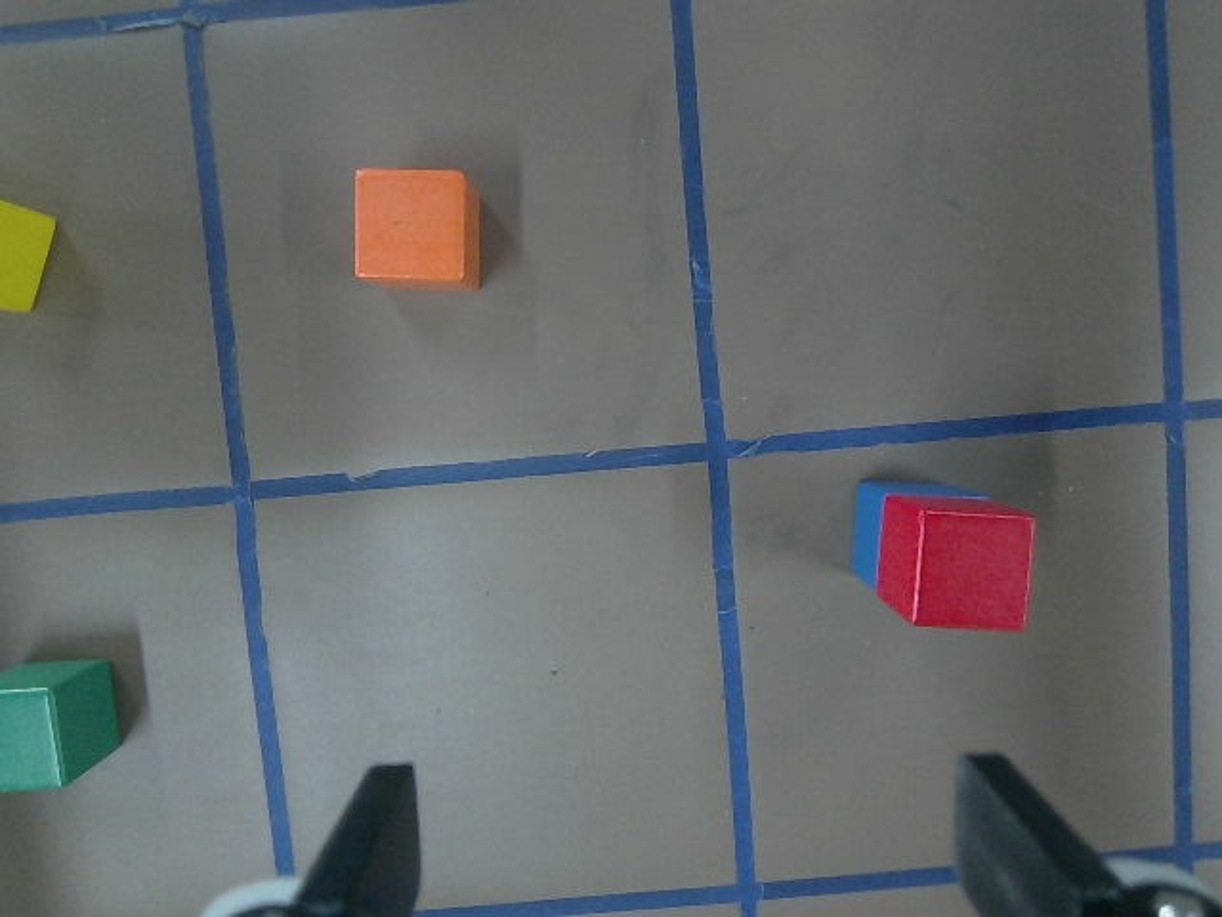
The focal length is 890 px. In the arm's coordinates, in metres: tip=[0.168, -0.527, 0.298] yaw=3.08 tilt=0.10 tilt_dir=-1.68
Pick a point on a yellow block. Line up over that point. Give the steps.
Yellow block: at (27, 230)
Spot straight below the gripper: (638, 561)
Error right in the picture ≈ -0.291 m
Error up in the picture ≈ 0.169 m
Picture right, in the arm's axes = (cos(yaw), sin(yaw)) = (cos(3.08), sin(3.08)) = (-0.998, 0.062)
Picture up, in the arm's axes = (-sin(yaw), cos(yaw)) = (-0.062, -0.998)
Move = error right × picture right + error up × picture up = -0.291 × (-0.998, 0.062) + 0.169 × (-0.062, -0.998) = (0.280, -0.187) m
Goal = tip + move = (0.168, -0.527) + (0.280, -0.187) = (0.448, -0.714) m
Distance to move = √(0.280² + (-0.187)²) = 0.337 m
Lined up before the move (within 0.02 m)? 0.337 ≥ 0.02, so no
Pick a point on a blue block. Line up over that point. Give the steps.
Blue block: at (871, 491)
Spot straight below the gripper: (638, 561)
Error right in the picture ≈ 0.115 m
Error up in the picture ≈ 0.035 m
Picture right, in the arm's axes = (cos(yaw), sin(yaw)) = (cos(3.08), sin(3.08)) = (-0.998, 0.062)
Picture up, in the arm's axes = (-sin(yaw), cos(yaw)) = (-0.062, -0.998)
Move = error right × picture right + error up × picture up = 0.115 × (-0.998, 0.062) + 0.035 × (-0.062, -0.998) = (-0.117, -0.028) m
Goal = tip + move = (0.168, -0.527) + (-0.117, -0.028) = (0.051, -0.555) m
Distance to move = √((-0.117)² + (-0.028)²) = 0.120 m
Lined up before the move (within 0.02 m)? 0.120 ≥ 0.02, so no
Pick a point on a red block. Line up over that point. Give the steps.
Red block: at (957, 554)
Spot straight below the gripper: (638, 561)
Error right in the picture ≈ 0.128 m
Error up in the picture ≈ 0.013 m
Picture right, in the arm's axes = (cos(yaw), sin(yaw)) = (cos(3.08), sin(3.08)) = (-0.998, 0.062)
Picture up, in the arm's axes = (-sin(yaw), cos(yaw)) = (-0.062, -0.998)
Move = error right × picture right + error up × picture up = 0.128 × (-0.998, 0.062) + 0.013 × (-0.062, -0.998) = (-0.129, -0.005) m
Goal = tip + move = (0.168, -0.527) + (-0.129, -0.005) = (0.039, -0.532) m
Distance to move = √((-0.129)² + (-0.005)²) = 0.129 m
Lined up before the move (within 0.02 m)? 0.129 ≥ 0.02, so no
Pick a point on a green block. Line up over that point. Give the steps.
Green block: at (58, 705)
Spot straight below the gripper: (638, 561)
Error right in the picture ≈ -0.278 m
Error up in the picture ≈ -0.058 m
Picture right, in the arm's axes = (cos(yaw), sin(yaw)) = (cos(3.08), sin(3.08)) = (-0.998, 0.062)
Picture up, in the arm's axes = (-sin(yaw), cos(yaw)) = (-0.062, -0.998)
Move = error right × picture right + error up × picture up = -0.278 × (-0.998, 0.062) + (-0.058) × (-0.062, -0.998) = (0.281, 0.041) m
Goal = tip + move = (0.168, -0.527) + (0.281, 0.041) = (0.449, -0.486) m
Distance to move = √(0.281² + 0.041²) = 0.284 m
Lined up before the move (within 0.02 m)? 0.284 ≥ 0.02, so no
